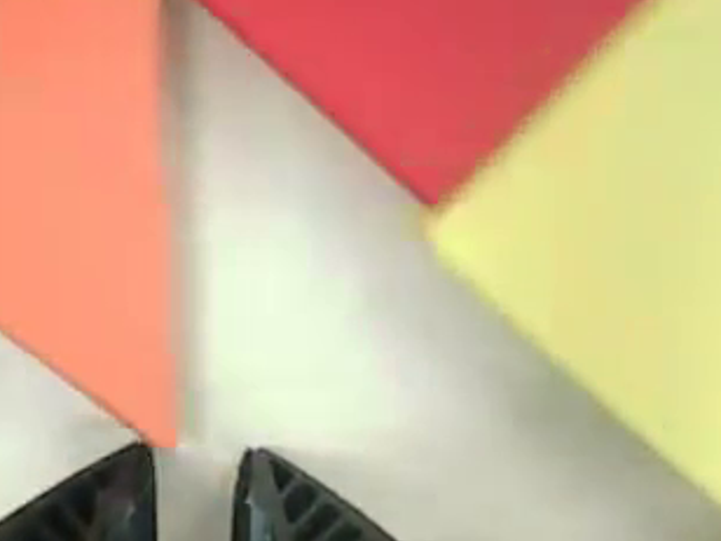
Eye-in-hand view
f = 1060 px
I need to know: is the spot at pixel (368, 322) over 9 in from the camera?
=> No
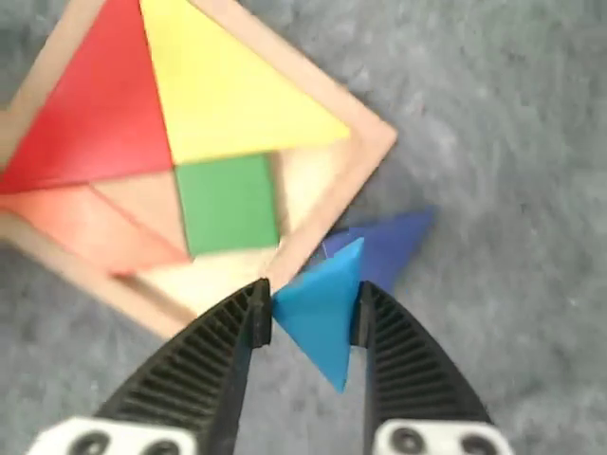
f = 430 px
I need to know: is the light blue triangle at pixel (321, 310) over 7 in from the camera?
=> No
